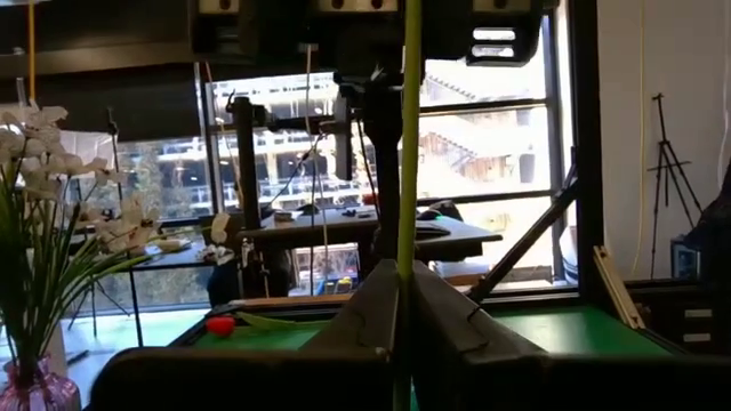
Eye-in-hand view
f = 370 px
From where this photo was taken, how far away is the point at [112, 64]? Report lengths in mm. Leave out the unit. 3184
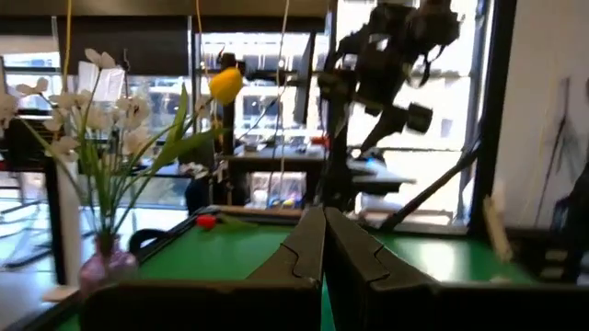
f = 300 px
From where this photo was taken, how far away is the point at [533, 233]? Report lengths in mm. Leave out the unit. 736
